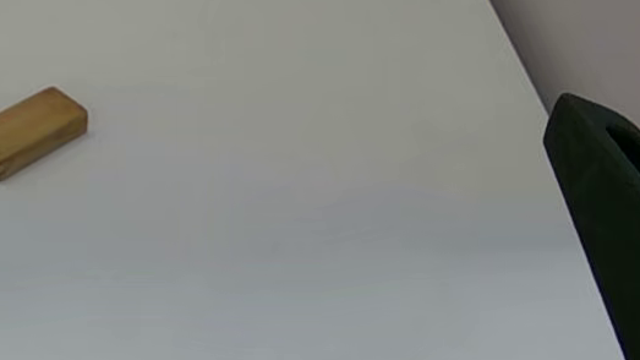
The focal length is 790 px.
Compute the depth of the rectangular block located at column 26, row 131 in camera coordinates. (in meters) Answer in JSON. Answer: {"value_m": 0.372}
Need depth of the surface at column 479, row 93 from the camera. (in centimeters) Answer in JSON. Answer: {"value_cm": 50.4}
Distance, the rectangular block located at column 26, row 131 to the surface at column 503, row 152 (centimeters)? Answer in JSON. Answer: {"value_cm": 25.9}
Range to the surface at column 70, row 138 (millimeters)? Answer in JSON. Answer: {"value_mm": 392}
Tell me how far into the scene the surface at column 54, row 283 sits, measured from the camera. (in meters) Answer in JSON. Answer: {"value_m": 0.323}
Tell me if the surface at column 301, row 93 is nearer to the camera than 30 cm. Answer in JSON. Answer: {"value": false}
